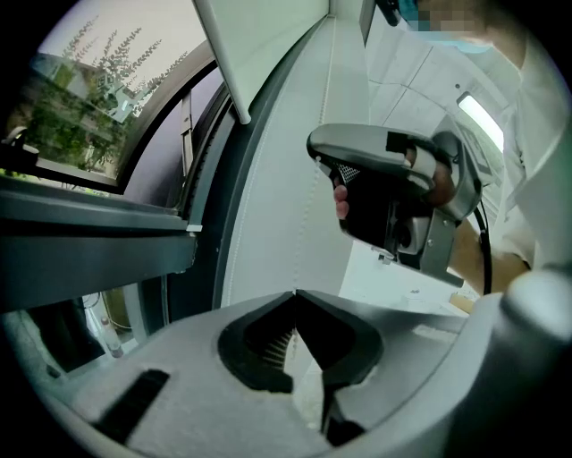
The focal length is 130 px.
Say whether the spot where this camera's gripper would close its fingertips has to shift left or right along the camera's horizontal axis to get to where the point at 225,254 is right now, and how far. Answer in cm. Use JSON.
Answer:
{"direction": "left", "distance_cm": 12.0}

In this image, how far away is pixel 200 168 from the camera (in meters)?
0.18

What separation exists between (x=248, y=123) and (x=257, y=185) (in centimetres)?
12.9

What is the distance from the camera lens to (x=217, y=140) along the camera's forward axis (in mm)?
190

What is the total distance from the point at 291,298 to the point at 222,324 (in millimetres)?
53

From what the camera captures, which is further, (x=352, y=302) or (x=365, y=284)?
(x=365, y=284)

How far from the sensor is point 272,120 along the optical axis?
260 millimetres

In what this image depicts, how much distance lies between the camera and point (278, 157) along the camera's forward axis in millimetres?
255

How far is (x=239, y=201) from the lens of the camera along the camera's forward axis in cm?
24.0

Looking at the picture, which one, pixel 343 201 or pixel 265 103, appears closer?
pixel 343 201

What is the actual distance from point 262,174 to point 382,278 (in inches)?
78.41

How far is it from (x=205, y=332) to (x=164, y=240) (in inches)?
6.26

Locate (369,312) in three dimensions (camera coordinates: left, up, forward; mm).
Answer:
(-49, -51, 66)

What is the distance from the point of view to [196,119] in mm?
234

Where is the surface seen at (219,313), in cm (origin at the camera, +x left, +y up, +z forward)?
(4.4, -5.5, 7.2)

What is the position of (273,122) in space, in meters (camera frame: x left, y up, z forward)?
(0.035, 0.241, 0.260)

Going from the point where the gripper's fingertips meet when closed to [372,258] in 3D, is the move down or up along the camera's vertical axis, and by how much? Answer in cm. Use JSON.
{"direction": "down", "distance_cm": 34.2}

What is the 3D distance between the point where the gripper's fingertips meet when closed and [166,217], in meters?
0.18

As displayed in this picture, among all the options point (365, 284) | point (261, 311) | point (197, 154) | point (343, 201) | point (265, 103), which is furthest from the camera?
point (365, 284)

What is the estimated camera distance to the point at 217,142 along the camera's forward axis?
0.629 ft

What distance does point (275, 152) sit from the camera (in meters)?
0.26

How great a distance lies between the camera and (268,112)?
0.798ft

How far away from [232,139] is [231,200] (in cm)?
12.5

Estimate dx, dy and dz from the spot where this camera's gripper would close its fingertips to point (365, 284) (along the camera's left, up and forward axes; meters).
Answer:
(-1.024, -0.705, 1.462)

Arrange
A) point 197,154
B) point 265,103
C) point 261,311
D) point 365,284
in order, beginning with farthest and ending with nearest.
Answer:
1. point 365,284
2. point 265,103
3. point 197,154
4. point 261,311

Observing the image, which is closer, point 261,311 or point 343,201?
point 261,311

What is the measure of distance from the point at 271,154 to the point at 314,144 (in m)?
0.19
